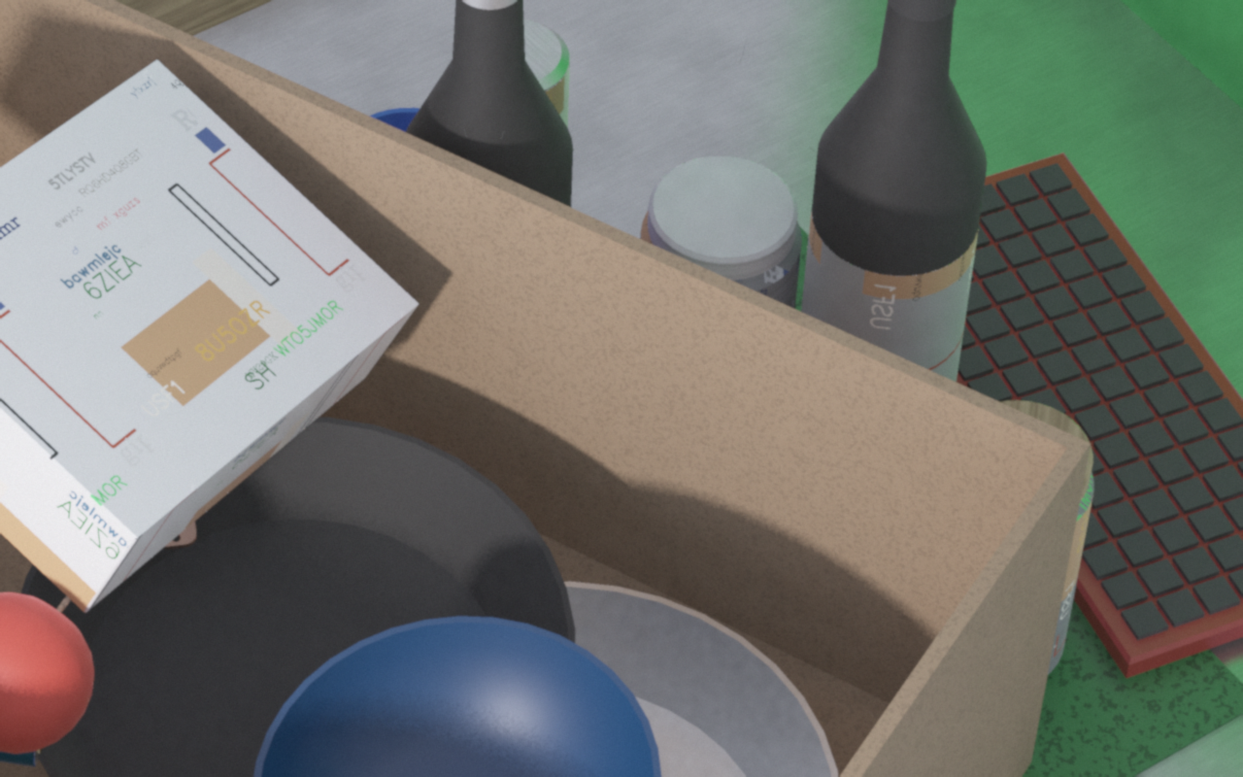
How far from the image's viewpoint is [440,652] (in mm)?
1636

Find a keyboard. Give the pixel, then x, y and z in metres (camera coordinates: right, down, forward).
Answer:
(1130,400), at (0.245, 0.006, 1.900)

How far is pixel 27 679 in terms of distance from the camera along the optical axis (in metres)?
1.574

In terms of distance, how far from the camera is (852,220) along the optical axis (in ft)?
5.745

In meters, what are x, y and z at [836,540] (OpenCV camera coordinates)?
(0.094, 0.067, 1.734)

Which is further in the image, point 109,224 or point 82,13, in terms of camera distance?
point 82,13

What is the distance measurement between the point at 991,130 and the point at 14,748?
68.7 centimetres

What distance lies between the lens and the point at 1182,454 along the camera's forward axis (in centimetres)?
188.3

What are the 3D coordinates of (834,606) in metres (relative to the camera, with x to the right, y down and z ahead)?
(0.095, 0.097, 1.766)

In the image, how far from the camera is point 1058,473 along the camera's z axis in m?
1.601

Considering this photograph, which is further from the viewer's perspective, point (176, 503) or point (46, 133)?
point (46, 133)

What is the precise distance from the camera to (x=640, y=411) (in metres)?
1.748

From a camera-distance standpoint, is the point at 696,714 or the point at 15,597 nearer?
the point at 15,597

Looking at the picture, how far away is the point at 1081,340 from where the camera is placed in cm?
192.6

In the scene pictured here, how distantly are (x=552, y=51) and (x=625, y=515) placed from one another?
233mm

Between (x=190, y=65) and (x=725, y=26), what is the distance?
1.372ft

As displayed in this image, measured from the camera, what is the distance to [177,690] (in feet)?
5.620

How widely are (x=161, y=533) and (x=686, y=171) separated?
0.343 meters
